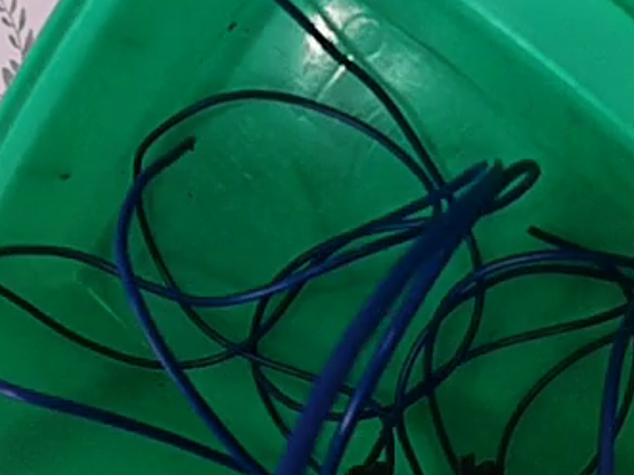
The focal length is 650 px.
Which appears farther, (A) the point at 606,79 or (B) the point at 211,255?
(B) the point at 211,255

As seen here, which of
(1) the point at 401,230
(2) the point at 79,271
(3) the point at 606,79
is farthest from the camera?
(2) the point at 79,271

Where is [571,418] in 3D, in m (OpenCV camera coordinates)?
(0.056, 0.042, 0.136)

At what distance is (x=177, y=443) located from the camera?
5.17 inches

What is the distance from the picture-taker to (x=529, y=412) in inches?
5.46

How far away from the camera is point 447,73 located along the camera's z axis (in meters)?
0.133

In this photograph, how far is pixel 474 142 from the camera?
0.438ft

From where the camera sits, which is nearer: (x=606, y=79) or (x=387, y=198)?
(x=606, y=79)

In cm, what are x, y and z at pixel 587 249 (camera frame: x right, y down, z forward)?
(5.5, 0.3, 12.6)

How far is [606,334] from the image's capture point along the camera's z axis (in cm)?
13.2

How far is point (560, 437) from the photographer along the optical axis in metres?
0.138

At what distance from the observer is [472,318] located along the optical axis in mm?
138

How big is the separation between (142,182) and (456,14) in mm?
102

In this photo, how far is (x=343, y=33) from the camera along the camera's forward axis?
5.37 inches

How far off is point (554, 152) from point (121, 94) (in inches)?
3.48

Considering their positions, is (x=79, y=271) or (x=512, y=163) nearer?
(x=512, y=163)

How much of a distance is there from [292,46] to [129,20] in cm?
4.2

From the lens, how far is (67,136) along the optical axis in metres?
0.120

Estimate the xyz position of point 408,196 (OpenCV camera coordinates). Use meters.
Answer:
(0.020, -0.009, 0.139)

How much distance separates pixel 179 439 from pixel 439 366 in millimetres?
58

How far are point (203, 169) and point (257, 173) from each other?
0.013 m

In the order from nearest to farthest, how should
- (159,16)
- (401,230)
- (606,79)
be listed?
(606,79) < (159,16) < (401,230)

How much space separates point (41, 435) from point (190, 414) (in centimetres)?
4.2
